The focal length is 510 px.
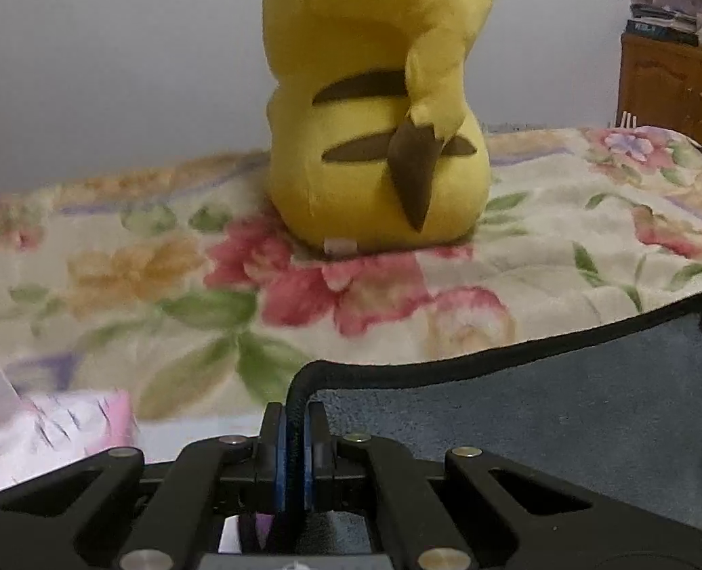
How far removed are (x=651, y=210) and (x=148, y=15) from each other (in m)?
1.29

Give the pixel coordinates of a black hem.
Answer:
(551,349)

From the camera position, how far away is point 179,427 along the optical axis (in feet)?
0.89

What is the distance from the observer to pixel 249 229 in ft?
1.78

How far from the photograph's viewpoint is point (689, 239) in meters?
0.55

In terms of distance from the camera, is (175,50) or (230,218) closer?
(230,218)

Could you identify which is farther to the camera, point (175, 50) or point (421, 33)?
point (175, 50)

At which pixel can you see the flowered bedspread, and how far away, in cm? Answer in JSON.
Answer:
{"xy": [132, 270], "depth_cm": 47.5}

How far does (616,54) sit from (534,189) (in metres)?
1.37

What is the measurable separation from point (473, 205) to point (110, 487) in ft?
1.52

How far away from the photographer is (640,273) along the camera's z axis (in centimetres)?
47.0

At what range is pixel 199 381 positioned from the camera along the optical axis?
13.33 inches

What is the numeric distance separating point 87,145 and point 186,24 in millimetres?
462

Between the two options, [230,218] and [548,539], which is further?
[230,218]

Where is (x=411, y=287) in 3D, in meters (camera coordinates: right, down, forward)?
(0.054, 0.002, 0.444)

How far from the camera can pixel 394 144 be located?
42.1cm

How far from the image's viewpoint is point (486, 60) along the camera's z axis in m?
1.48

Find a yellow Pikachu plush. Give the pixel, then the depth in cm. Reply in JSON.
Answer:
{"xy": [376, 101], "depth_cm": 43.8}

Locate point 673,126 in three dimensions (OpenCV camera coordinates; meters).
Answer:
(1.101, -0.535, 1.386)

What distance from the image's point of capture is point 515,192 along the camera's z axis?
0.64 meters
